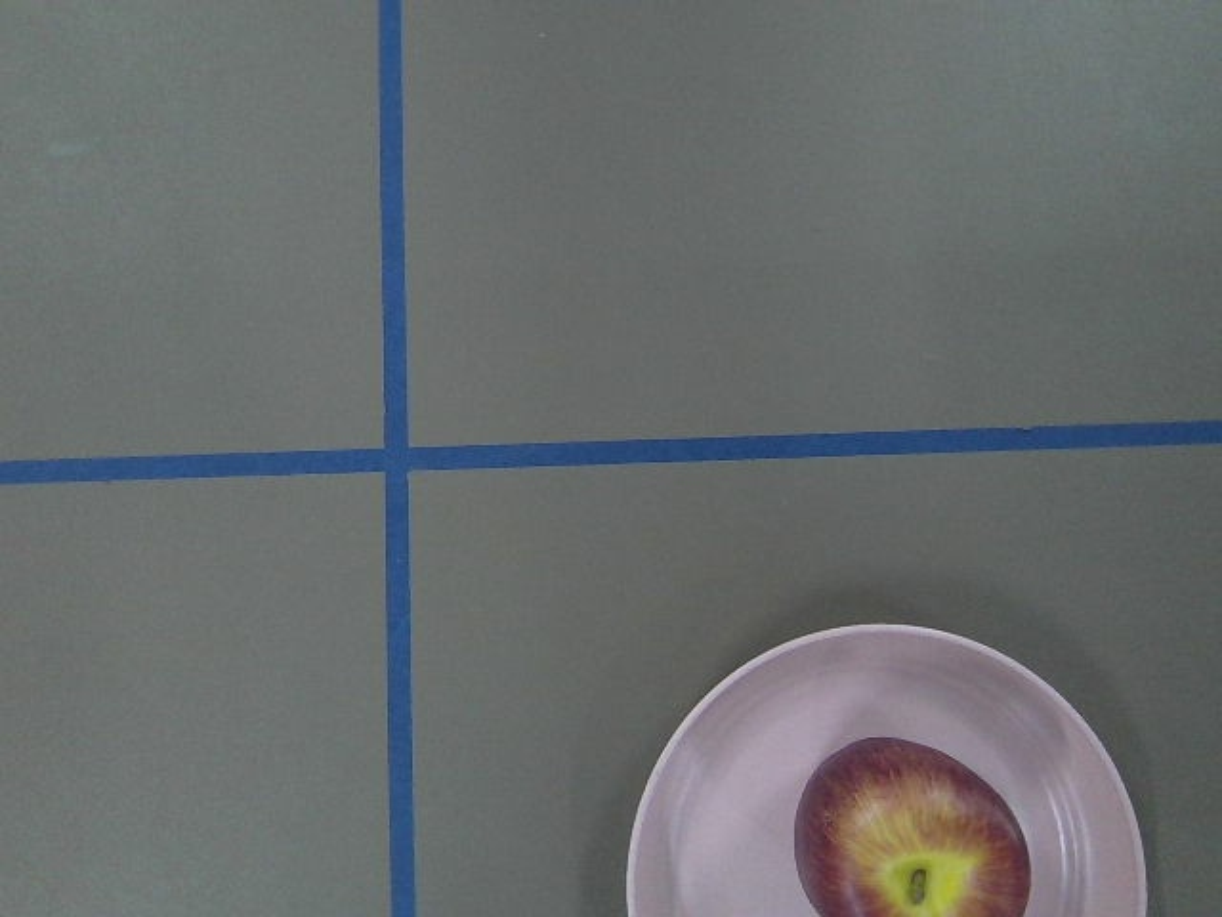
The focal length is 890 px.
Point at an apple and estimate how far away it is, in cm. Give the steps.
Position in the image: (902, 835)
Endpoints: (795, 827), (1018, 827)
Size in pixels = 1018 − 795 = 223 px
Actual size ≈ 7.6 cm
Depth = focal length × actual size / size in pixels = 890 × 7.6 / 223 = 30.3 cm
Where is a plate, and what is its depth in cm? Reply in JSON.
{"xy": [711, 854], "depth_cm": 36.4}
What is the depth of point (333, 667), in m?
0.374
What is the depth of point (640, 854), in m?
0.345
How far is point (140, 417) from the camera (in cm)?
38.2
